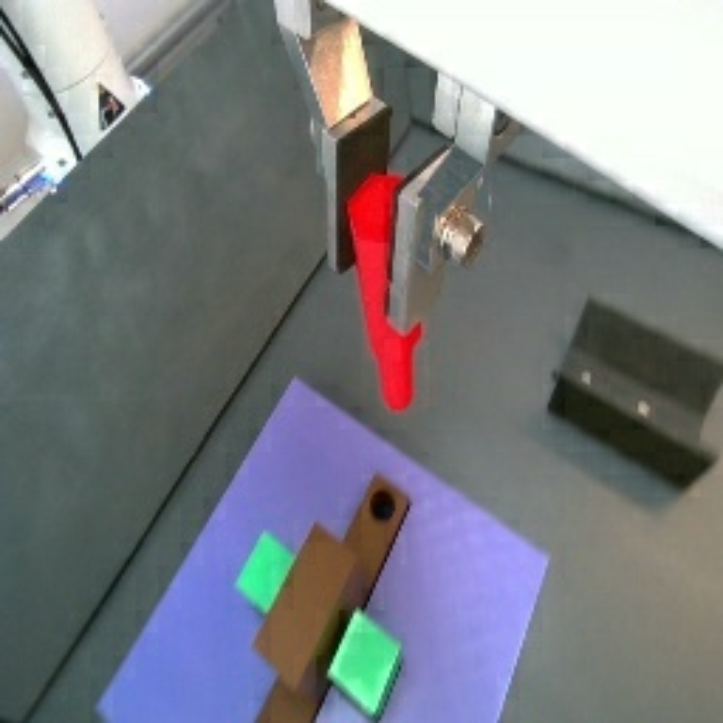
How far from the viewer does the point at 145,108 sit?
412 millimetres

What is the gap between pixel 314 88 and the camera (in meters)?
0.124

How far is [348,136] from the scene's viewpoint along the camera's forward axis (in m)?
0.132

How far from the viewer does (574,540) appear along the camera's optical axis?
14.35 inches

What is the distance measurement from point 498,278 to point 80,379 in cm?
41.7

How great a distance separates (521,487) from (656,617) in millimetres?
119

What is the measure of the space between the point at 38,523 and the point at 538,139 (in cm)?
59.9

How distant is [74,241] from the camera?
0.376 meters

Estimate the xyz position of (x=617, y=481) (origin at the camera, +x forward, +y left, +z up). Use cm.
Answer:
(38.1, -22.9, -7.6)

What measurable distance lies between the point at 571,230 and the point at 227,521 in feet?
1.430

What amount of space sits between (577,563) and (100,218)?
463mm

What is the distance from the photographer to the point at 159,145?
1.375 ft

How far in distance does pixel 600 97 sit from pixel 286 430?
332 mm

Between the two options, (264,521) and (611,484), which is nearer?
(264,521)

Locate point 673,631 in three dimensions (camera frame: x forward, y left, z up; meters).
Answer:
(0.330, -0.242, -0.151)

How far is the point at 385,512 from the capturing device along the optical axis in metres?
0.346

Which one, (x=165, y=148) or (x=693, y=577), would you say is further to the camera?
(x=165, y=148)

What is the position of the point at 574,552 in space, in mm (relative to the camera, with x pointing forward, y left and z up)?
(361, -182, -116)

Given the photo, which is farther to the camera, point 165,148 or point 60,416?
point 165,148

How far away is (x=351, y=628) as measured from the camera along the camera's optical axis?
256mm

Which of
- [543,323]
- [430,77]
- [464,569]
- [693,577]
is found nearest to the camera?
[464,569]

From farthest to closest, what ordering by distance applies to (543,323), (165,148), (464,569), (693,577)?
1. (543,323)
2. (165,148)
3. (693,577)
4. (464,569)

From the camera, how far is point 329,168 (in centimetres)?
13.6
